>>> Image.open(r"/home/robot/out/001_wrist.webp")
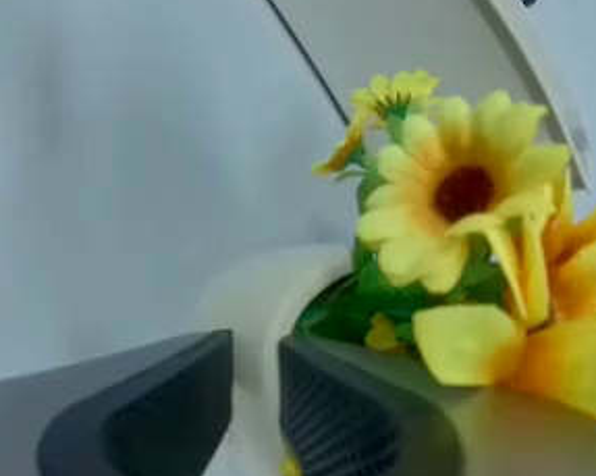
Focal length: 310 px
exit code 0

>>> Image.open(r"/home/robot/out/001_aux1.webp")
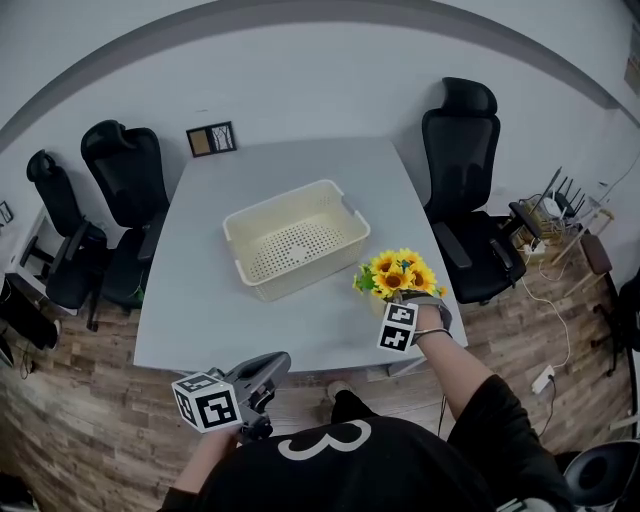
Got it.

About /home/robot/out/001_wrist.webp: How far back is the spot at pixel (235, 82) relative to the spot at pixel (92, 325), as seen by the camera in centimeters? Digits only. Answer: 5.4
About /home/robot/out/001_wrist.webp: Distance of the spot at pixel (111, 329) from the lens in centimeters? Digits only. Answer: 12.9
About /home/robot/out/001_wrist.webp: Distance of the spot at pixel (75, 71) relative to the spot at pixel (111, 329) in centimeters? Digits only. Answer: 13.6
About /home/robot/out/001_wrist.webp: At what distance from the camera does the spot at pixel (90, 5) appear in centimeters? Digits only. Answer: 13.4
